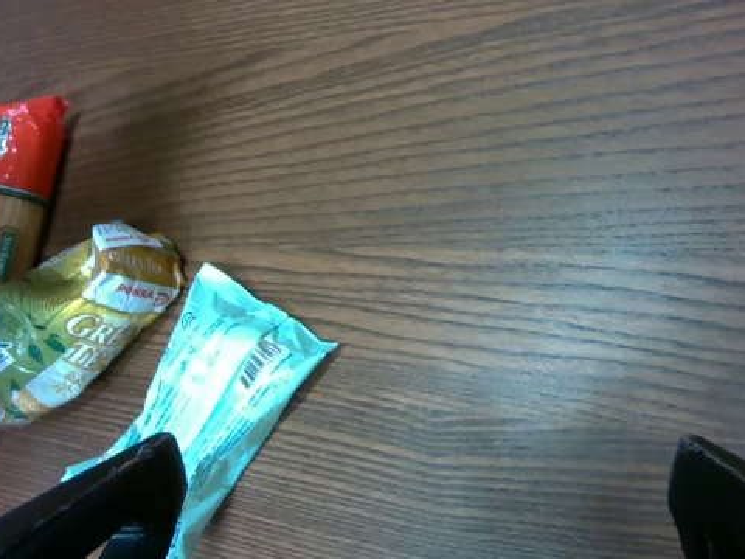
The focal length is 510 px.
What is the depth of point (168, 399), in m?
0.235
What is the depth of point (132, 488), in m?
0.079
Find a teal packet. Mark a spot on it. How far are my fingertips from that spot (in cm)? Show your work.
Where the fingertips would meet: pixel (422, 462), depth ≈ 9.5 cm
Teal packet: pixel (244, 354), depth ≈ 23.3 cm
Forward = object depth - fingertip depth = 23.3 - 9.5 = 13.8 cm
Right of the fingertips ≈ -8.3 cm
Down from the fingertips ≈ 0.1 cm
Straight-line distance = √(forward² + right² + down²) = √(13.8² + (-8.3)² + 0.1²) = 16.1 cm
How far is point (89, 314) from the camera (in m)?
0.242
